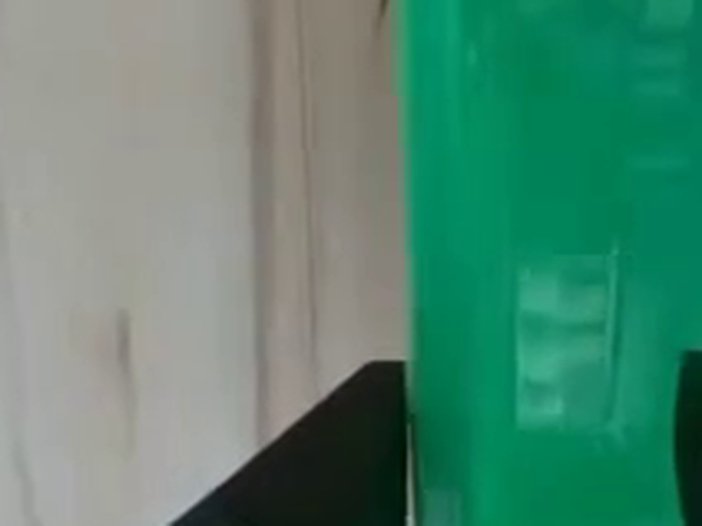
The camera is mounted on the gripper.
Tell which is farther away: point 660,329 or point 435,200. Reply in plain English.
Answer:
Point 660,329, it's more distant.
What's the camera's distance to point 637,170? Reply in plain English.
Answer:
Point 637,170 sits about 167 millimetres away.
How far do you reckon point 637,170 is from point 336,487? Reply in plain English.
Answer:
Just about 106 millimetres.
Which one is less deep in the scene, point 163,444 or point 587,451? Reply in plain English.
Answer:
Point 587,451.
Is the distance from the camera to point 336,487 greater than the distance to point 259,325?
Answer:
No
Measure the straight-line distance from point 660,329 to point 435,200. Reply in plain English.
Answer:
They're about 87 millimetres apart.
